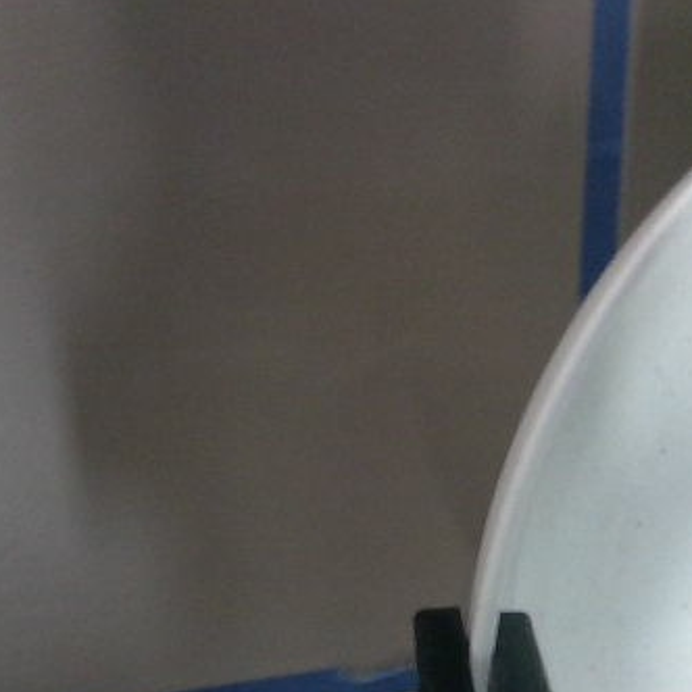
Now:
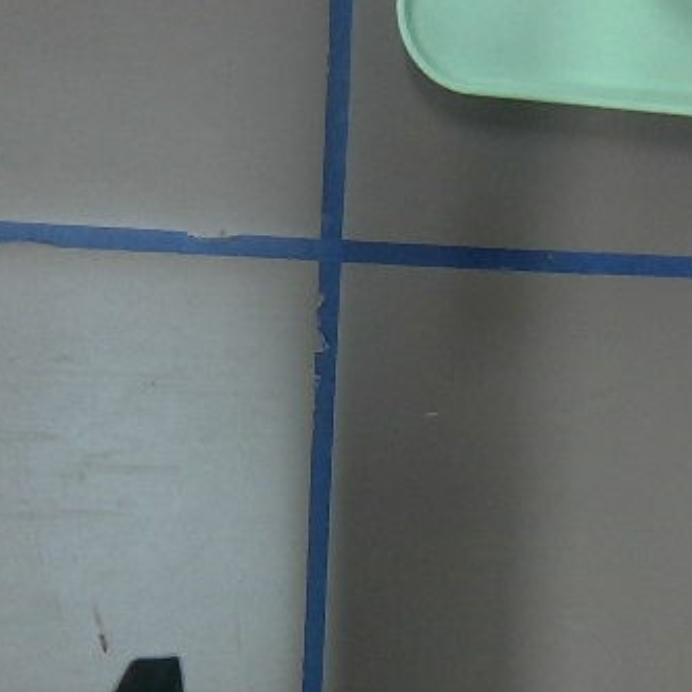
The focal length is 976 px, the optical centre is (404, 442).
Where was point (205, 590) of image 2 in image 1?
out of view
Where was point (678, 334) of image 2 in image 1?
out of view
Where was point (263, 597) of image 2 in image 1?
out of view
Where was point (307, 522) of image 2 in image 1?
out of view
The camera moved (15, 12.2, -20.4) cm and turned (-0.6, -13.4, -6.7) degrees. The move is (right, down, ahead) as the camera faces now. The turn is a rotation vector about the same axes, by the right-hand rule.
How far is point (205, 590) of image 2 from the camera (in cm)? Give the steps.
In image 1: out of view, so can't triangulate
Depth by eye ≈ 47.0 cm
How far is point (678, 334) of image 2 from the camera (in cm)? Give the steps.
In image 1: out of view, so can't triangulate
Depth by eye ≈ 45.8 cm
